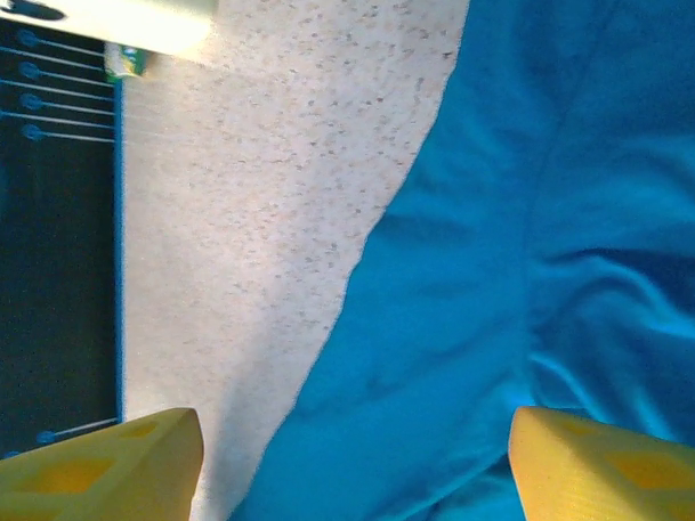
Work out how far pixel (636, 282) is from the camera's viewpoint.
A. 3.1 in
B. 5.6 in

B

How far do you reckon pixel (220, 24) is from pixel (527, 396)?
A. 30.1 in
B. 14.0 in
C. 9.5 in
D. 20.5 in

B

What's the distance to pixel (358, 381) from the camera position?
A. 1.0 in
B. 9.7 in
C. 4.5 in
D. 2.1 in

B

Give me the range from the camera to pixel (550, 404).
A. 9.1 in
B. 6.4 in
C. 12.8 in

B

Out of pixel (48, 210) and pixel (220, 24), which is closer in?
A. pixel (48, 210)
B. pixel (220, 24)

B

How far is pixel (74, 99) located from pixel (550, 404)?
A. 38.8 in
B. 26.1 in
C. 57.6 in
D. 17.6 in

B

